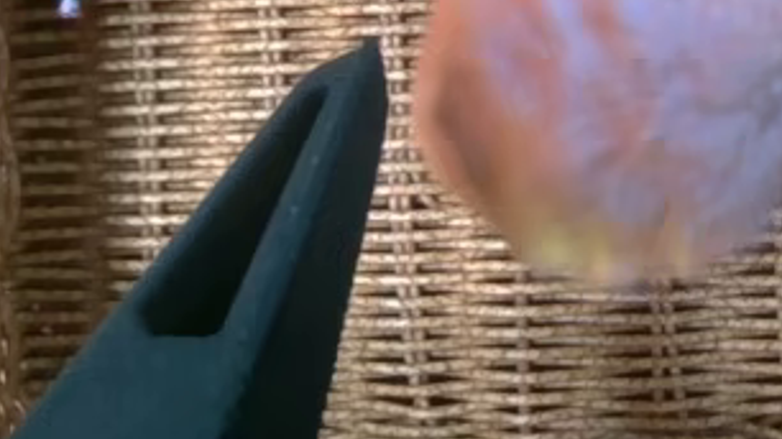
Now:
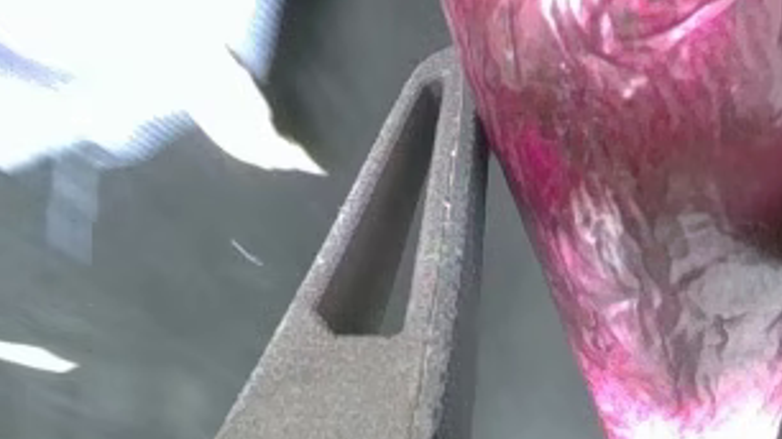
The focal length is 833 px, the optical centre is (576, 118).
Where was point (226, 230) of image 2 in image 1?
out of view
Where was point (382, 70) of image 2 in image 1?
out of view
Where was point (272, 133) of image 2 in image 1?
out of view
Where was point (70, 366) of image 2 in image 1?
out of view
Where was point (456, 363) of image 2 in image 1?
on the gripper
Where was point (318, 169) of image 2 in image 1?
out of view
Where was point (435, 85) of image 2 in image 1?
on the gripper
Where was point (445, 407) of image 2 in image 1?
on the gripper
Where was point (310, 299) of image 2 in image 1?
on the gripper
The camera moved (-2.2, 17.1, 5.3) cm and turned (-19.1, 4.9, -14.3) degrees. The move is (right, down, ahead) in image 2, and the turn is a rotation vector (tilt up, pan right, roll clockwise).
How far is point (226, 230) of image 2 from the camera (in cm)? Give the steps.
Same point in image 1: out of view, so can't triangulate
Estimated depth ≈ 22.2 cm
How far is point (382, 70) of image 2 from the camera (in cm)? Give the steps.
Same point in image 1: out of view, so can't triangulate
Estimated depth ≈ 20.8 cm
